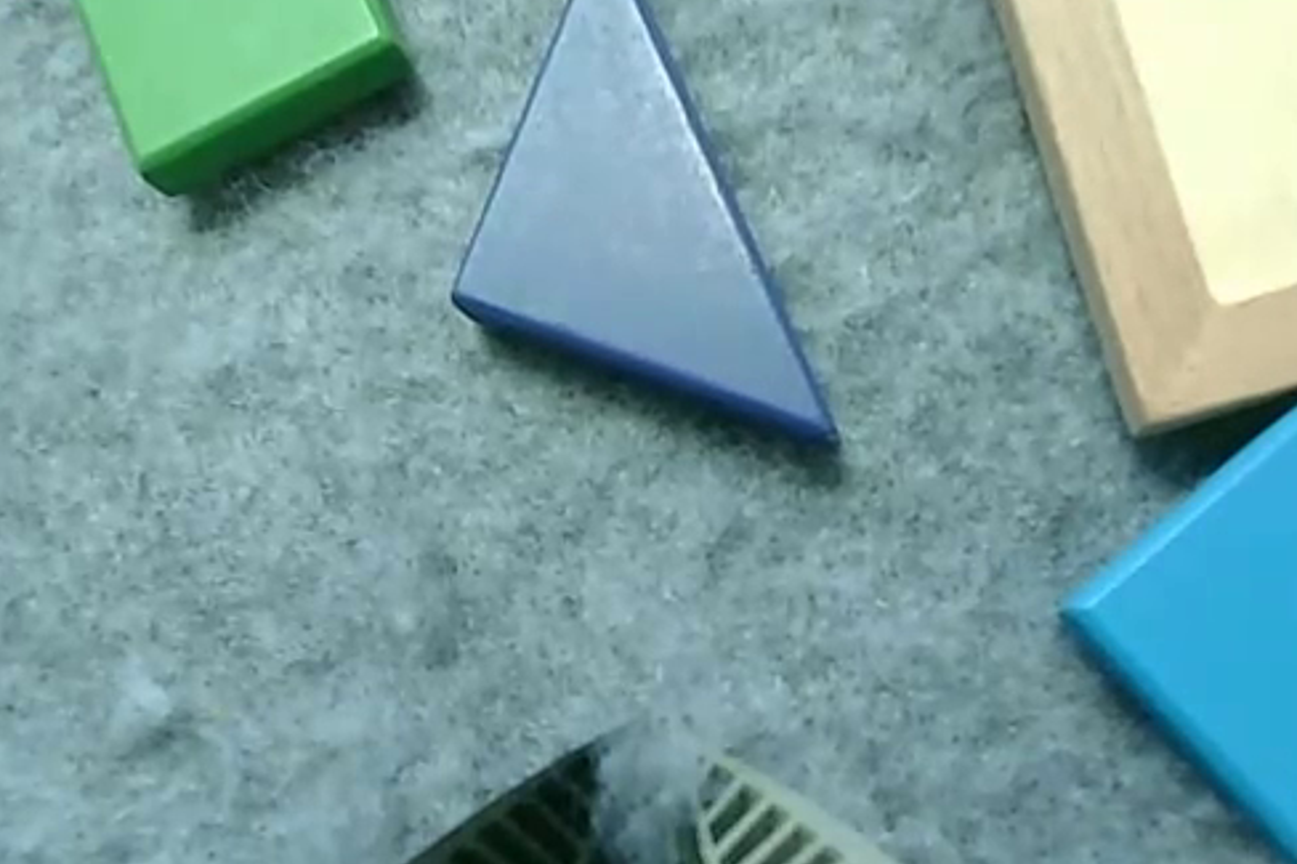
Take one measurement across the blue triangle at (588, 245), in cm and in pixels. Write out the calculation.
Real span ≈ 3.2 cm
Edges: (458, 304), (723, 186)
Span in pixels = √((723 - 458)² + (304 - 186)²) = 290 px
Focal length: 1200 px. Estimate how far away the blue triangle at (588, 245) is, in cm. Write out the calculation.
Depth = focal length × real span / span in pixels = 1200 × 3.2 / 290 = 13.2 cm
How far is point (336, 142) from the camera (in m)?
0.148
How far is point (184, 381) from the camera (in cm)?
14.8
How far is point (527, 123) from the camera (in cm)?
13.4
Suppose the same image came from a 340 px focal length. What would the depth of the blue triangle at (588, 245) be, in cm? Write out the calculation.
Depth = focal length × real span / span in pixels = 340 × 3.2 / 290 = 3.8 cm
